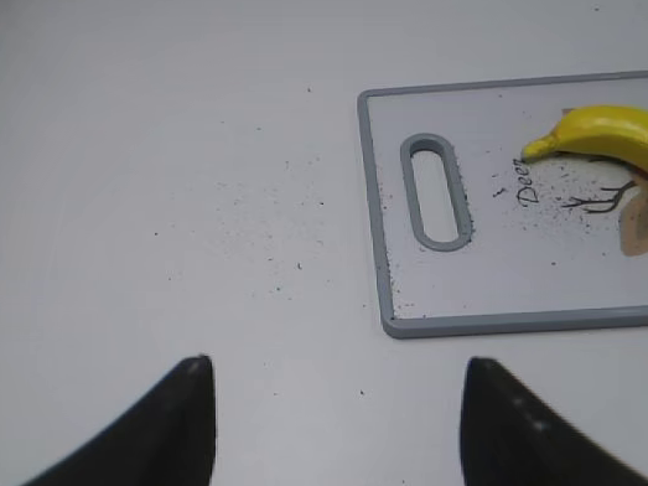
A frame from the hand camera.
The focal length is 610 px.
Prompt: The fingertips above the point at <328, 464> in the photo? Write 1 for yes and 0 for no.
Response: 1

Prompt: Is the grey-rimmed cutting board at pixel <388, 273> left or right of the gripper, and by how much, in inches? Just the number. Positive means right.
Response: 1.4

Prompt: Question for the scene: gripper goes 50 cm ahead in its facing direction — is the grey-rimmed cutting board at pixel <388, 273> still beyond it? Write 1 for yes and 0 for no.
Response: 0

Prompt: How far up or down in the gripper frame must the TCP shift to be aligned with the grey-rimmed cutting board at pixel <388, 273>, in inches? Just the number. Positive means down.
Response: 3.3

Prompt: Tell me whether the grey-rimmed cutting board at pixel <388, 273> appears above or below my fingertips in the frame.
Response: above

